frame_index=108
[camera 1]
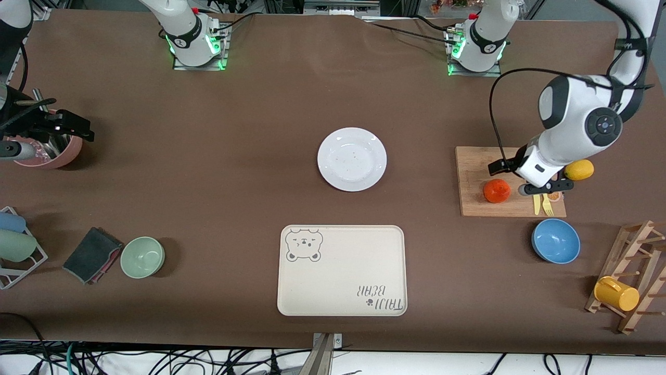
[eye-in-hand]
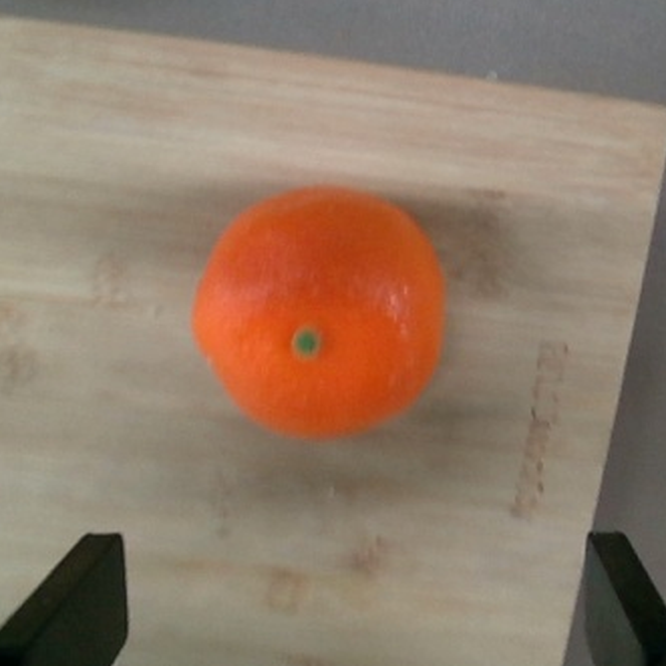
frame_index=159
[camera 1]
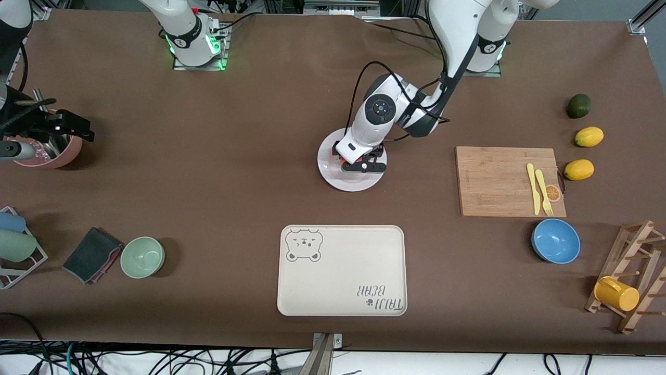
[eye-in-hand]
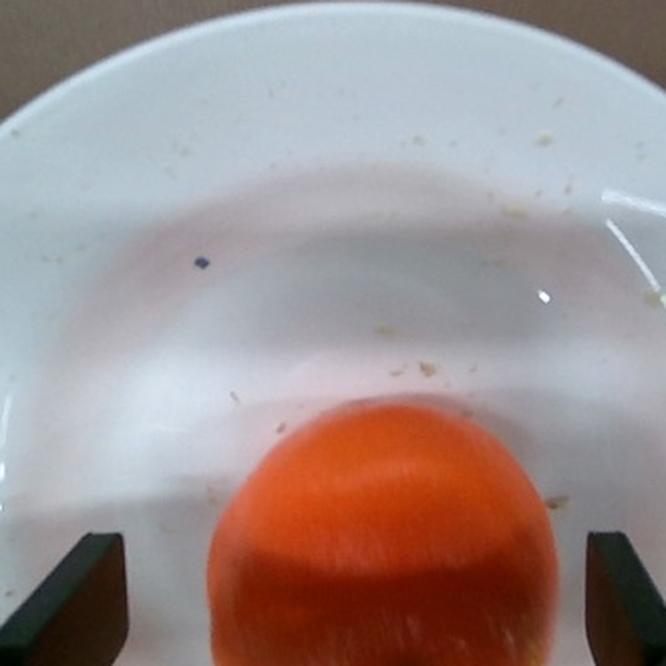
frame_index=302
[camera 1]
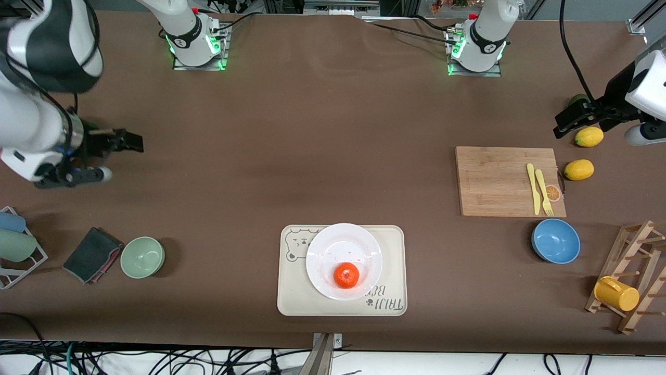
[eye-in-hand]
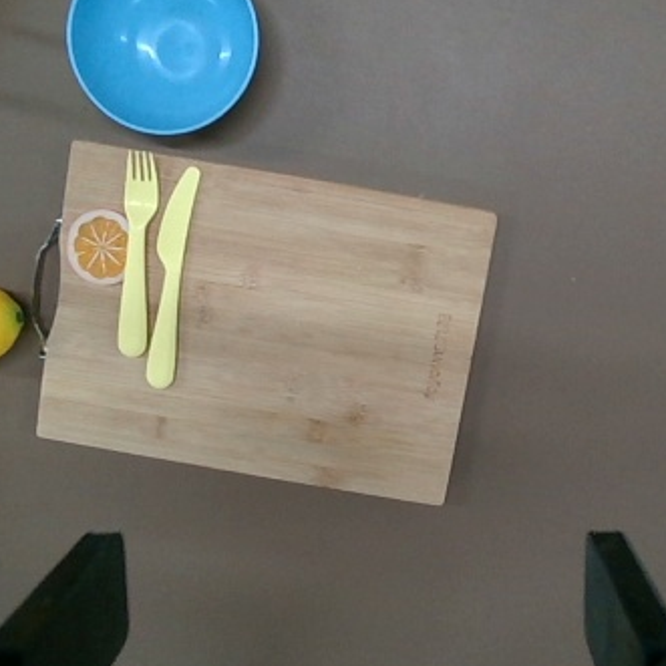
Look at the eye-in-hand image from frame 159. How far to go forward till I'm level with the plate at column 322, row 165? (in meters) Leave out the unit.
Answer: 0.010
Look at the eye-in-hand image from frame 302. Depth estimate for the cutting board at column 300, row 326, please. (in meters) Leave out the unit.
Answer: 0.607
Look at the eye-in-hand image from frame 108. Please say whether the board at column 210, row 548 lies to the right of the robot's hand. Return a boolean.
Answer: False
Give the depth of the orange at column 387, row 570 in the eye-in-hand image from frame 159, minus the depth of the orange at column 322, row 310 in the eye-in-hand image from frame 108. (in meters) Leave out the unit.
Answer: -0.067
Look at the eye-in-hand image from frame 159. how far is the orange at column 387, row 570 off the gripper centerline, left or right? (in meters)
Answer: right 0.007
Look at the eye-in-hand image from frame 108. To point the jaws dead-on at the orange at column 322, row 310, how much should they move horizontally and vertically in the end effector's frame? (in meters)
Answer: left 0.012 and up 0.043
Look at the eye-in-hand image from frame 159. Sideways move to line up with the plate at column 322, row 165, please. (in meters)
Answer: left 0.008
